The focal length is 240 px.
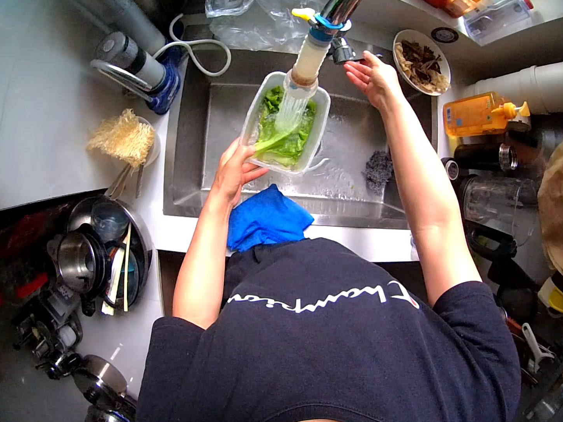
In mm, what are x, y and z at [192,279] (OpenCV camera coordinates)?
(-130, 100, 324)

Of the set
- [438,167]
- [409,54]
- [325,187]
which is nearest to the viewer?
[438,167]

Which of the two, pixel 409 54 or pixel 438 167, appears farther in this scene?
pixel 409 54

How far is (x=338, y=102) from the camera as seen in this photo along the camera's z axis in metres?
0.67

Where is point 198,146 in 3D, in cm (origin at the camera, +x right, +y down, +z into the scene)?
(-23.3, -18.2, 63.6)

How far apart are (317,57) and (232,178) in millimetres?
213

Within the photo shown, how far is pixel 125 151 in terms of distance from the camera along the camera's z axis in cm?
32.0

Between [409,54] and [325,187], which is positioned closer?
[409,54]

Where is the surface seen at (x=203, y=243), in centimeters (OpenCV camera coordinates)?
(-11.7, 4.9, 34.6)

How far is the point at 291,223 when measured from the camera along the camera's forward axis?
0.49 meters

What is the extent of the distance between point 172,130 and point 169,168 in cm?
8.3

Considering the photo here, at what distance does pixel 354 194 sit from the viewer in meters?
0.73

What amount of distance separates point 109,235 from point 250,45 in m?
0.50

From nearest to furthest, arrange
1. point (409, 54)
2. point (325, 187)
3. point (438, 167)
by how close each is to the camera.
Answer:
point (438, 167)
point (409, 54)
point (325, 187)

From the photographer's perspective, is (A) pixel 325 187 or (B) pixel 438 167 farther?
(A) pixel 325 187

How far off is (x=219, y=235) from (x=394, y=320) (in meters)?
0.27

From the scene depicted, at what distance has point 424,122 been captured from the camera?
25.29 inches

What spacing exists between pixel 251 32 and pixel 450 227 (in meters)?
0.50

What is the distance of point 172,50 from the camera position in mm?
384

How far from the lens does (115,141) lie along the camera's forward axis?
312 millimetres

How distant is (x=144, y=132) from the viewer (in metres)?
0.35

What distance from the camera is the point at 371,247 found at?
52.2 cm

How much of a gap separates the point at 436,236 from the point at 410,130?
15.2cm
